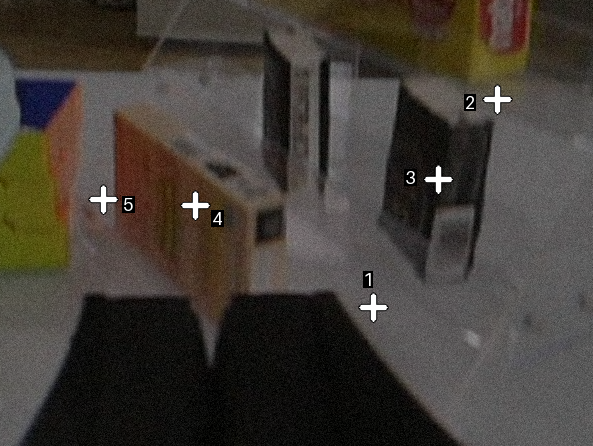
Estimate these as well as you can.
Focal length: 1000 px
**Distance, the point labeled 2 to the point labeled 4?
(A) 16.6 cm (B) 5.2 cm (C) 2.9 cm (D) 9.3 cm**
(A) 16.6 cm

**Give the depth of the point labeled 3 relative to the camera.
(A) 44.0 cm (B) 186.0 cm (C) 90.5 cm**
(A) 44.0 cm

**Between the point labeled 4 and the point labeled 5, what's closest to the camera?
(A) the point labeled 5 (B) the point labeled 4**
(B) the point labeled 4

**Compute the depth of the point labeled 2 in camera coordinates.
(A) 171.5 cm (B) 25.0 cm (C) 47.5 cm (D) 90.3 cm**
(C) 47.5 cm

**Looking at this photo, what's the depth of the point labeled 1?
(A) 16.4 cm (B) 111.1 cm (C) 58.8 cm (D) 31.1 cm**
(C) 58.8 cm

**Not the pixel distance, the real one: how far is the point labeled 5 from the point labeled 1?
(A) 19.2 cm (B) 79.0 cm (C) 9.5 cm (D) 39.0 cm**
(A) 19.2 cm

